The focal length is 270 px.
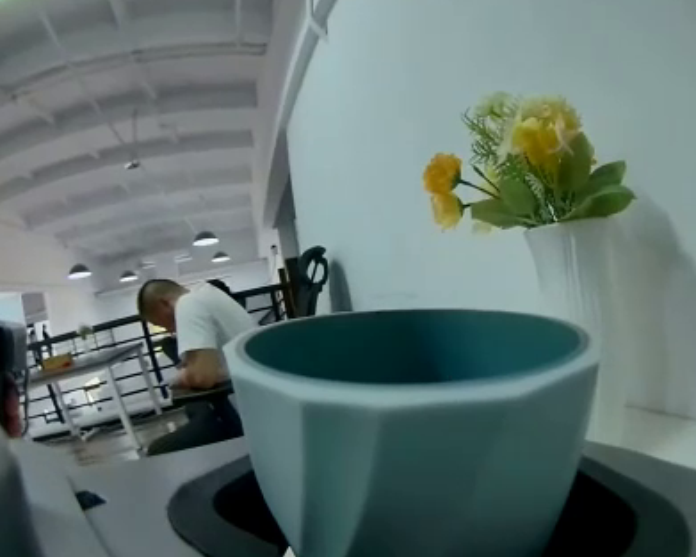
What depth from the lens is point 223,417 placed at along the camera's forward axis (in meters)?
0.858

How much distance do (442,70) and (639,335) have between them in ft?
1.798

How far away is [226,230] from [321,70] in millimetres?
4907

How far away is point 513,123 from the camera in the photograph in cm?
17.1

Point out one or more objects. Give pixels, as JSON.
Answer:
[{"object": "pale teal faceted cup", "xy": [417, 458]}]

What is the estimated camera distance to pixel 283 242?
15.907 ft

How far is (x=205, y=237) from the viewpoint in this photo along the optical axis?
5288 millimetres

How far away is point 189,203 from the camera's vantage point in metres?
5.003

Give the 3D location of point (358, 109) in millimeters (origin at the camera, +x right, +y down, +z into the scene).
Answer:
(11, -527, 779)

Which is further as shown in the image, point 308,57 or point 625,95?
point 308,57

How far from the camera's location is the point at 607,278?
5.73 inches

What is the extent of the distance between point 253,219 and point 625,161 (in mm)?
5779

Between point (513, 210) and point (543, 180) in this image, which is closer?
point (543, 180)

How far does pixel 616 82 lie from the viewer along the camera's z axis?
0.162 meters

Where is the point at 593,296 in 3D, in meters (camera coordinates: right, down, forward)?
(0.181, 0.012, 0.147)

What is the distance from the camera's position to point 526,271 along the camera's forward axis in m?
0.334

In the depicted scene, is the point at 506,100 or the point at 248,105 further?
the point at 248,105

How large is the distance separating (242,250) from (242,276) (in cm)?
52.9
